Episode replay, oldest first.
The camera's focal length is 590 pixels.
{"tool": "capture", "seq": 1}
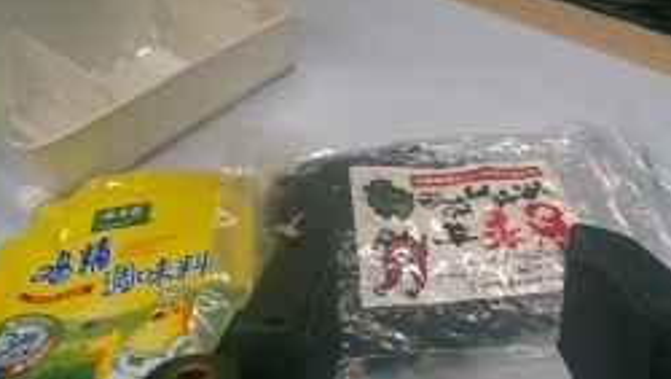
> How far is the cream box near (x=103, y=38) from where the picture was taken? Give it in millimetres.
503
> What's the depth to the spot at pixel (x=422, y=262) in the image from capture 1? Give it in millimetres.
294
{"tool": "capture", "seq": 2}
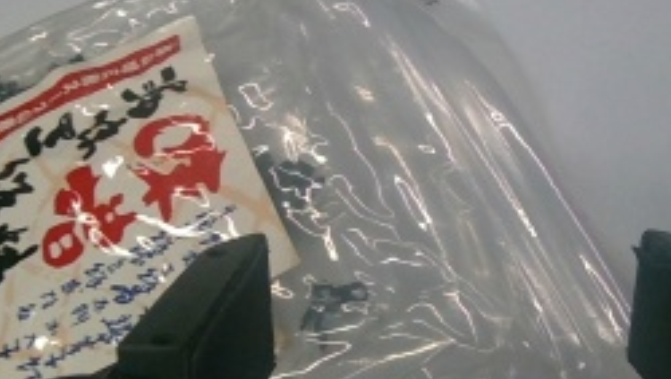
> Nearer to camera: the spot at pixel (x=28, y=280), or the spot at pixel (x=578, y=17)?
spot at pixel (x=28, y=280)
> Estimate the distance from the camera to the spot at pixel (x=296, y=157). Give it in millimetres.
150
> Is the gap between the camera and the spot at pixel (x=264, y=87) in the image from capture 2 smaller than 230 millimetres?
yes
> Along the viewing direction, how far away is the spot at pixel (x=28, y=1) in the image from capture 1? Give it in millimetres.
455
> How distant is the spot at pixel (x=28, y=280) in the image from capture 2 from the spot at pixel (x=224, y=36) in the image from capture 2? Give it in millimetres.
85
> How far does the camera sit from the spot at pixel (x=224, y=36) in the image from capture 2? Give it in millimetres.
180
